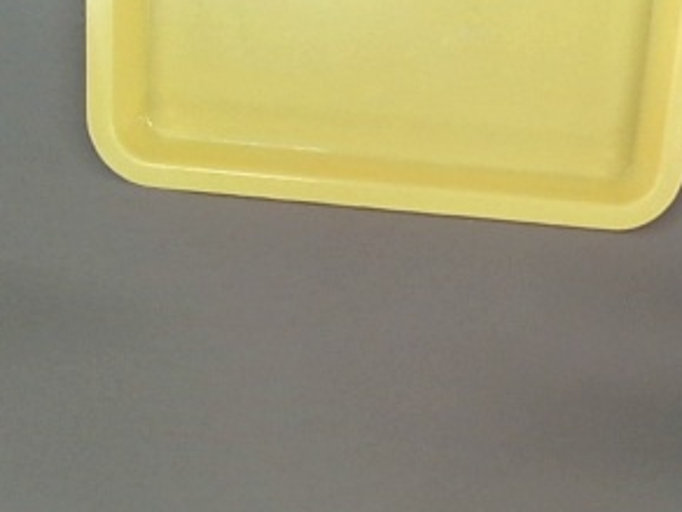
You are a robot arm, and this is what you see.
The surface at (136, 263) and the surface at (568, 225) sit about 26 centimeters from each other.
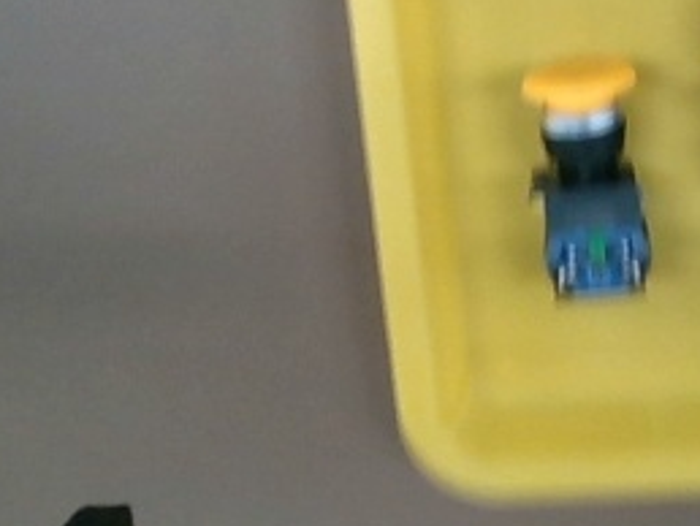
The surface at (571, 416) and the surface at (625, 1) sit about 16 centimeters from each other.
